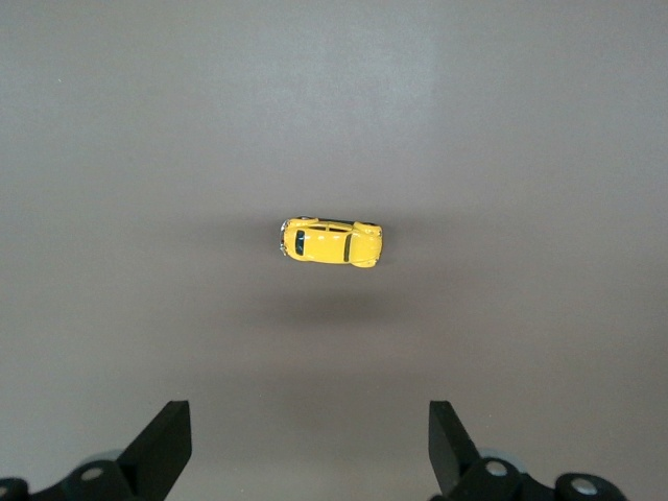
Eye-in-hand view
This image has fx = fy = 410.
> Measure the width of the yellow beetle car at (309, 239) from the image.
It's about 4.7 centimeters across.
